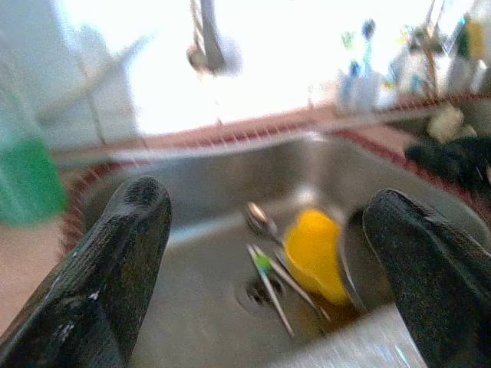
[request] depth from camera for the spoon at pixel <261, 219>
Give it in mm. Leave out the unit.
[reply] 517
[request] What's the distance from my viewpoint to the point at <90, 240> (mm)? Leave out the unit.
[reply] 66
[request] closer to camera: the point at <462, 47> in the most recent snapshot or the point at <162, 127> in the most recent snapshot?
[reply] point at <162, 127> in the most recent snapshot
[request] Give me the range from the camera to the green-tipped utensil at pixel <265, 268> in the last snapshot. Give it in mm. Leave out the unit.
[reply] 453
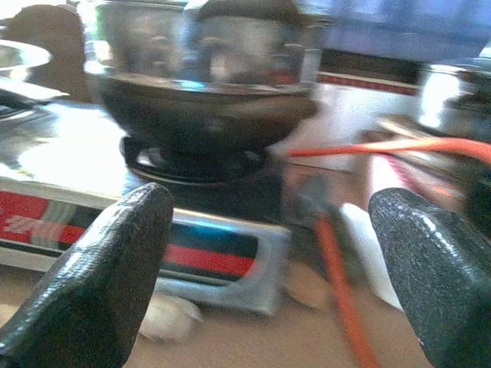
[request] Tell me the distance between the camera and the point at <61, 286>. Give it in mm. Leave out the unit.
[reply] 57
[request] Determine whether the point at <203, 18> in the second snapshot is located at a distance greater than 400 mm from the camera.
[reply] No.
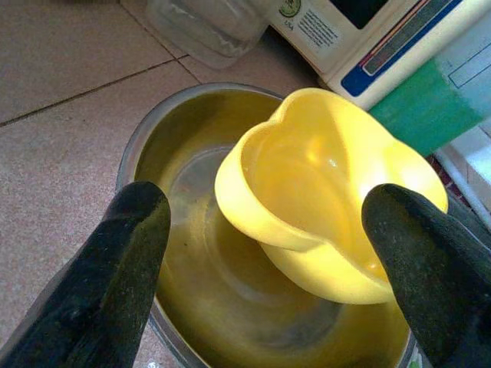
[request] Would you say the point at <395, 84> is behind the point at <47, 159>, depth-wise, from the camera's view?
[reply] Yes.
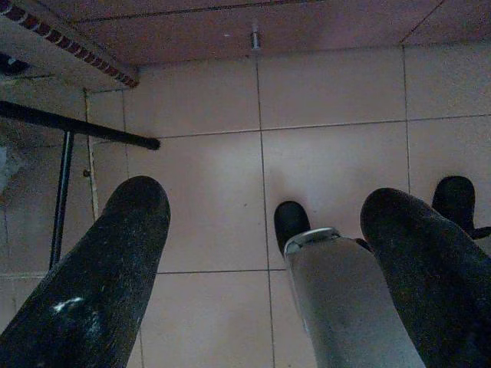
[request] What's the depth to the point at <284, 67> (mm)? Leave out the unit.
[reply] 616
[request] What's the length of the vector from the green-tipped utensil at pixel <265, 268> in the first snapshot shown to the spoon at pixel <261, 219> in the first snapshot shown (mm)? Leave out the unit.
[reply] 90
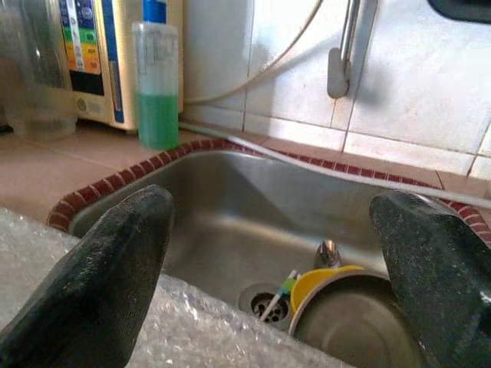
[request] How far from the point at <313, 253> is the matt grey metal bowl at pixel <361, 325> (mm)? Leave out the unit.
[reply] 189
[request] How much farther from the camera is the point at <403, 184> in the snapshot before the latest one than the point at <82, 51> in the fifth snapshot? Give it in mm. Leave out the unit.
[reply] 163
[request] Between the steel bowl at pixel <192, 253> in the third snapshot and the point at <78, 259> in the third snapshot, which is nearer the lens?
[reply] point at <78, 259> in the third snapshot
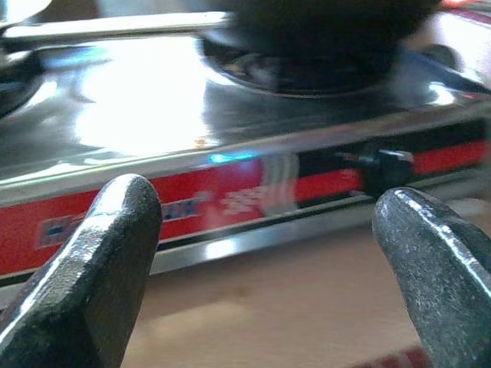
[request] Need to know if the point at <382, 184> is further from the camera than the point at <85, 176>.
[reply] Yes.
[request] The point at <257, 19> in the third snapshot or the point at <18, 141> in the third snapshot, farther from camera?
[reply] point at <257, 19> in the third snapshot
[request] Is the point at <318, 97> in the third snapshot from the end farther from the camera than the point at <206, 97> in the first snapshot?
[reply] Yes.
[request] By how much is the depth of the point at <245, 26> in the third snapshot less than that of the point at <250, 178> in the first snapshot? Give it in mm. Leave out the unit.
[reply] 280
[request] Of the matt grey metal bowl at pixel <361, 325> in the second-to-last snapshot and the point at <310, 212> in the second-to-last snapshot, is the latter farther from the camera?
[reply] Yes.
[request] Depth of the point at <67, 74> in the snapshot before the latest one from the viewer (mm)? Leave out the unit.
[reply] 478
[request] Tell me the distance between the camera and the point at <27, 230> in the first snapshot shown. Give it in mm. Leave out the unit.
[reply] 291
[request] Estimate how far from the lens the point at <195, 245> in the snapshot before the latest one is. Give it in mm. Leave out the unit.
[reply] 505
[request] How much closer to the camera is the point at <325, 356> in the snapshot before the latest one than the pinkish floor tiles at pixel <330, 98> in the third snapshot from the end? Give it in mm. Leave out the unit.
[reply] 451
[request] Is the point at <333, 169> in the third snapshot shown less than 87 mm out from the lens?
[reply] No.
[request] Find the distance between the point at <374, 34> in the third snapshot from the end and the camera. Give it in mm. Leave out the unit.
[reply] 555
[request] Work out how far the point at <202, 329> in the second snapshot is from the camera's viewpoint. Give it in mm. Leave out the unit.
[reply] 277
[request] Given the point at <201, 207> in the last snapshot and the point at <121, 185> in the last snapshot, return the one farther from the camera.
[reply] point at <201, 207> in the last snapshot
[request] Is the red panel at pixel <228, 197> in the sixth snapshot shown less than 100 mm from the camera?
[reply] No.
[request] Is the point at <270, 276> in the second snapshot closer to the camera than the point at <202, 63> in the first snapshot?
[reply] Yes.
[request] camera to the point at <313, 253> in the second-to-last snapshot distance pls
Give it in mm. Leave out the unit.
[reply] 504
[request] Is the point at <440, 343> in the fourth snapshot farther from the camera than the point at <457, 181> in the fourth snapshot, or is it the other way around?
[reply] point at <457, 181> in the fourth snapshot
